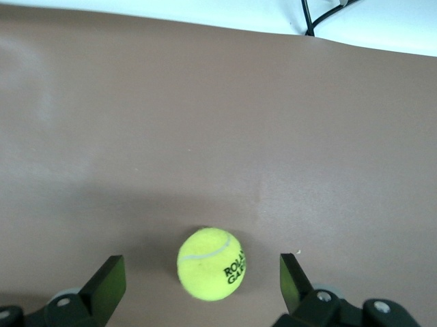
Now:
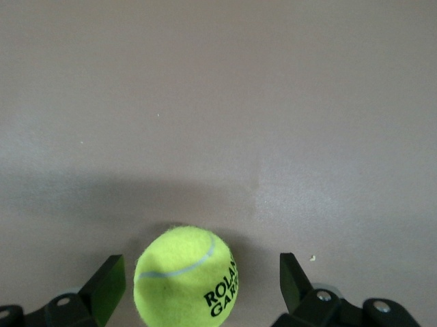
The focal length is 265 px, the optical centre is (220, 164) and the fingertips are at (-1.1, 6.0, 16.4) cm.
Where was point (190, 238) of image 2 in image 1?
[214, 235]
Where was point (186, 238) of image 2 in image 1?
[211, 234]
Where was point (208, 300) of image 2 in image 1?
[226, 273]
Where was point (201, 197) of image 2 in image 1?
[219, 208]
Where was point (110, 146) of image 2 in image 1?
[156, 172]
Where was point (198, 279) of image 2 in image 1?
[220, 259]
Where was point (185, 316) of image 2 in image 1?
[212, 282]
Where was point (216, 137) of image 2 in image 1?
[230, 165]
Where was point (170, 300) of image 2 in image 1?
[202, 272]
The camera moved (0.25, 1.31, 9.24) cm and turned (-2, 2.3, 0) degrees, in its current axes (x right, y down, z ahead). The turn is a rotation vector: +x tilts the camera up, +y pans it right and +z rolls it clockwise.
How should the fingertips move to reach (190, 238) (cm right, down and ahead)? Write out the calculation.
Same point in image 1: (214, 235)
Lens distortion: small
Corrected for the turn = (214, 235) rotated by (2, -2.3, 0) degrees = (203, 225)
Shift in x = 203 − 190 = 13 px
Pixels from centre = 203 − 220 = -17 px
Depth = (focal length × move right − pixels from centre × move ahead) / shift = (265 × 0.25 − (-17) × 9.24) / 13 = (66.25 − (-157.08)) / 13 = 223.33 / 13 = 17.2 cm
Right of the camera = (x − centre x) × depth / focal length = (190 − 220) × 17.2 / 265 = -1.9 cm
Down from the camera = (y − centre y) × depth / focal length = (238 − 164) × 17.2 / 265 = 4.8 cm
From the fingertips = (right, down, depth) − fingertips = (-1.9, 4.8, 17.2) − (-1.1, 6.0, 16.4) = (-0.8, -1.2, 0.8) cm
Is that point where the fingertips would close? maybe
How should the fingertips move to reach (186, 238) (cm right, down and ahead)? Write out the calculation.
Same point in image 1: (211, 234)
Lens distortion: small, but the shift is too small to rely on once the turn is undone
Depth ≈ 16.4 cm
Right of the camera = (x − centre x) × depth / focal length = (186 − 220) × 16.4 / 265 = -2.1 cm
Down from the camera = (y − centre y) × depth / focal length = (238 − 164) × 16.4 / 265 = 4.6 cm
From the fingertips = (right, down, depth) − fingertips = (-2.1, 4.6, 16.4) − (-1.1, 6.0, 16.4) = (-1.0, -1.4, 0.0) cm
Is that point where the fingertips would close? maybe
